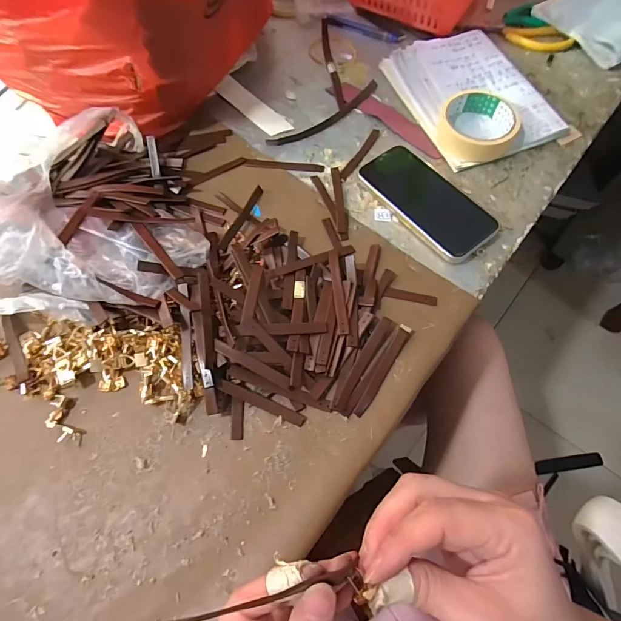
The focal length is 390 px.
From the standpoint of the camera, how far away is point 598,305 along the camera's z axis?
1.154 metres

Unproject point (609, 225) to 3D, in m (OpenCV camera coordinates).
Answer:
(0.939, -0.268, 1.215)

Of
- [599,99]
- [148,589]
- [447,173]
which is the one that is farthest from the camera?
[599,99]

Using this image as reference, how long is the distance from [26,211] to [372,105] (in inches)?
16.21

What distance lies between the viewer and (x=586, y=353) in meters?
1.123

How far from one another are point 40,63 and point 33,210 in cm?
19.6

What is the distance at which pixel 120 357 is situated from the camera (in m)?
0.352

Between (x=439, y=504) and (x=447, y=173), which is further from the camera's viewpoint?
(x=447, y=173)

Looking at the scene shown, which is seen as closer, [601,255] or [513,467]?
[513,467]

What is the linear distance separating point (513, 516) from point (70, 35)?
0.542 meters

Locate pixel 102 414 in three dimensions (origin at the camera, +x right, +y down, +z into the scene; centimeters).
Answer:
(-18.4, 9.2, 34.1)

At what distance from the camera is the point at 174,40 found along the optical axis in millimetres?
404

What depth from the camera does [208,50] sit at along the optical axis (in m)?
0.439

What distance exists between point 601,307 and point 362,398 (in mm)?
1156

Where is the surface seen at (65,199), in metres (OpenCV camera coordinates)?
(-0.257, -0.117, 0.407)

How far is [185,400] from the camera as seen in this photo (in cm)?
33.2

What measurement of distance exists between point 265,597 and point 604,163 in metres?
1.473

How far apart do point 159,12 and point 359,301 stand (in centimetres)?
34.3

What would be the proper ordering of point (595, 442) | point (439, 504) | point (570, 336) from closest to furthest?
point (439, 504) < point (595, 442) < point (570, 336)

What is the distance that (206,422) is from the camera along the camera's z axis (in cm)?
33.6

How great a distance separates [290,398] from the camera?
342mm

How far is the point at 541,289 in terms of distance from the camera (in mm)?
1209

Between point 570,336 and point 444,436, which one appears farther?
point 570,336
